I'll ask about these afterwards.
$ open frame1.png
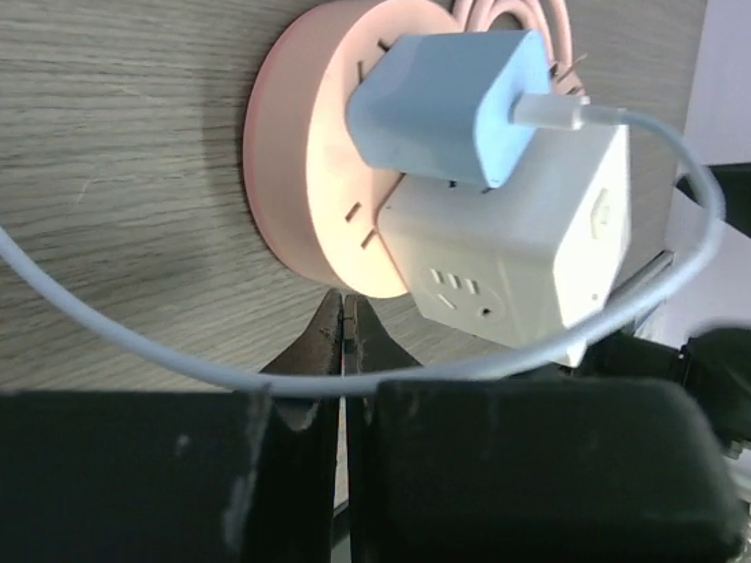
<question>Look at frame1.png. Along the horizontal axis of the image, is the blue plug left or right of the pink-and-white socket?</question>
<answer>right</answer>
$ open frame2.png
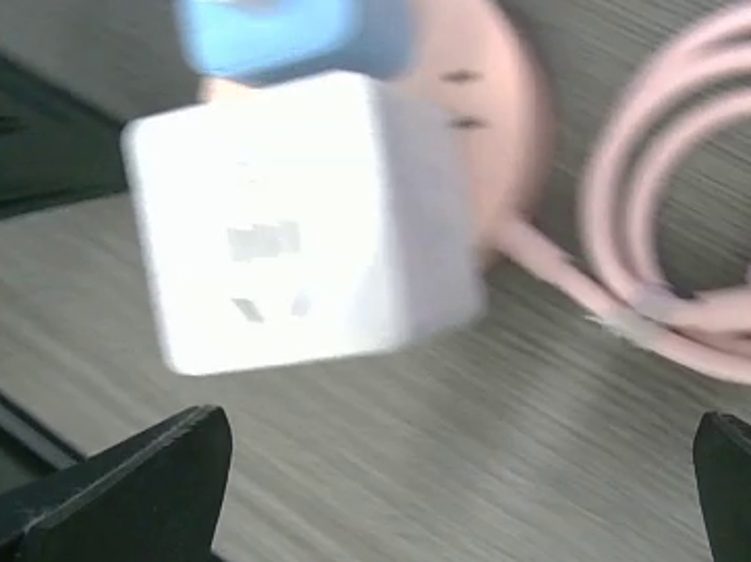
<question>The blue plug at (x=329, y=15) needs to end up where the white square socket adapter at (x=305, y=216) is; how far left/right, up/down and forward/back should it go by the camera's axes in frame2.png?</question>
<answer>left 0.1 in, down 1.9 in, back 0.5 in</answer>
